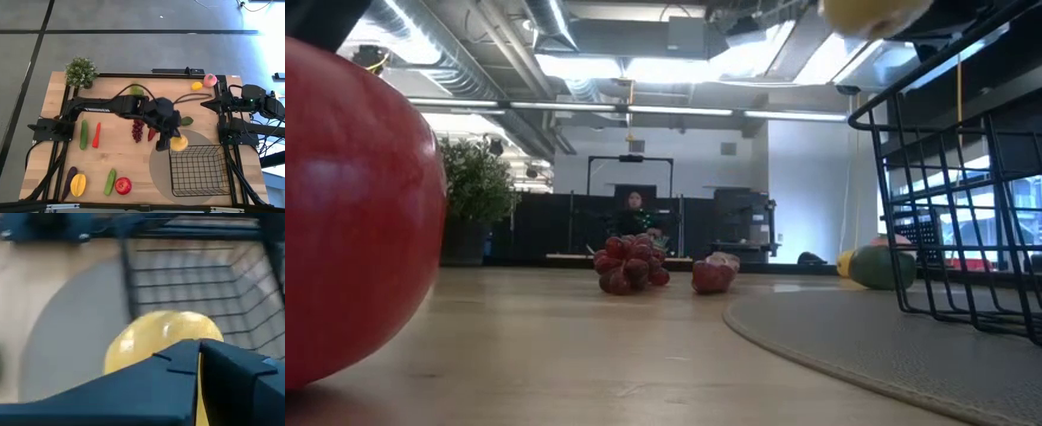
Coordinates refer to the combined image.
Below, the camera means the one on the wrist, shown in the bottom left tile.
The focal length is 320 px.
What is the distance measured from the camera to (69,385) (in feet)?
1.327

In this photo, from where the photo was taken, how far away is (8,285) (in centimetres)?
45.6

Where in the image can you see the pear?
[163,341]

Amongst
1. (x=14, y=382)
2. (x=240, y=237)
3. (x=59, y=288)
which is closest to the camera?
(x=14, y=382)

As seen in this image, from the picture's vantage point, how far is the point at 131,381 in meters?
0.064

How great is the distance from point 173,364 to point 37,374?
0.357 meters

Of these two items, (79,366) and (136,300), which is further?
(136,300)

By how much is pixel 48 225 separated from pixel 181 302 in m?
0.223

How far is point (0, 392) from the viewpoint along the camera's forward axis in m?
0.393

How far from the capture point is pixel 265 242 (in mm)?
537

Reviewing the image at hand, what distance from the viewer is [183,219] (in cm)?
52.7

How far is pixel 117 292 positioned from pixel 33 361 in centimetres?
14.7

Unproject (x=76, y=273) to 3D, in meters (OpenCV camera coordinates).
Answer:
(-0.096, -0.068, 0.479)

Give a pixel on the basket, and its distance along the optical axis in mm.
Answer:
(197, 288), 497 mm

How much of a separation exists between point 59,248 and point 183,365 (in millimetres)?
457

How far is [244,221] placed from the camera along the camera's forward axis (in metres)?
0.545

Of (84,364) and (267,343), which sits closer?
(84,364)

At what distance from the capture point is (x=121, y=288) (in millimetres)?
476

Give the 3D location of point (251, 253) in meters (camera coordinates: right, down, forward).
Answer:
(0.193, -0.117, 0.543)
